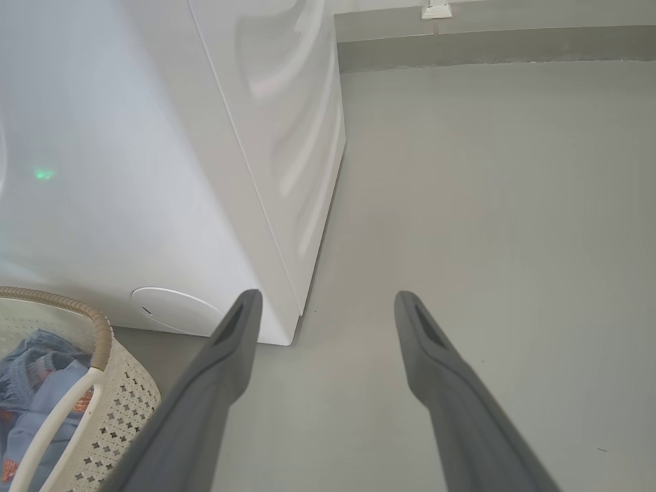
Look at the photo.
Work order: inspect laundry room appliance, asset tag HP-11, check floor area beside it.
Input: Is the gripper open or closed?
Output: The gripper is open.
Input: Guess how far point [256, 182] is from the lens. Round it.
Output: about 26 cm
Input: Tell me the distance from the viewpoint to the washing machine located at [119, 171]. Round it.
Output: about 21 cm
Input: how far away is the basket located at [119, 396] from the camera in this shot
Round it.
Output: about 28 cm
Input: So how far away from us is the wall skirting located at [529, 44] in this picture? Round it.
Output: about 78 cm
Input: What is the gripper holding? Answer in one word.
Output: Nothing
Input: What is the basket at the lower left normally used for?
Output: Holding laundry
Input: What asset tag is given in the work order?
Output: HP-11
